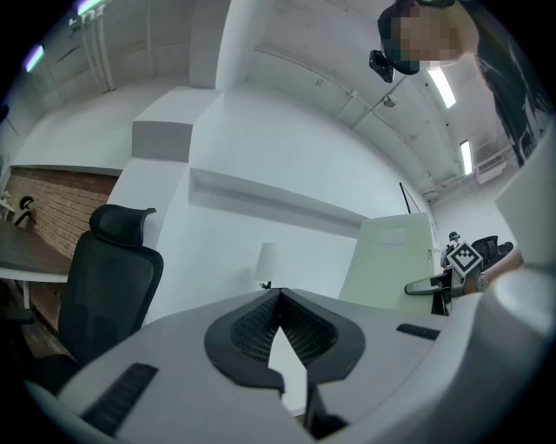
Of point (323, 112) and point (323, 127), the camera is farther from point (323, 112).
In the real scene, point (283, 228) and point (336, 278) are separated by 58 cm, point to point.
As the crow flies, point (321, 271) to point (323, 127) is 163 cm.
